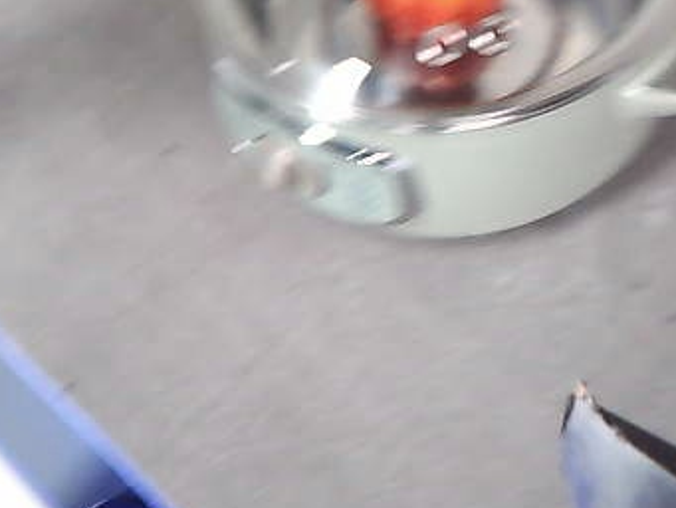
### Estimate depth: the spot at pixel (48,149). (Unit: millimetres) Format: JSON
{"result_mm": 559}

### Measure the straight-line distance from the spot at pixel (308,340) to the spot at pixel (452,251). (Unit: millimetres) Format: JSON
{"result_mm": 94}

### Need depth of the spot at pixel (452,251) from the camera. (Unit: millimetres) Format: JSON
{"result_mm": 503}

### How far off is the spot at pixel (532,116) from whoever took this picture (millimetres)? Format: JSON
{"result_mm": 380}

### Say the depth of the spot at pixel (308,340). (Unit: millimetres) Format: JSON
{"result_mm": 494}

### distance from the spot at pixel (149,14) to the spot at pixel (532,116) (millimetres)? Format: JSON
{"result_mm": 312}

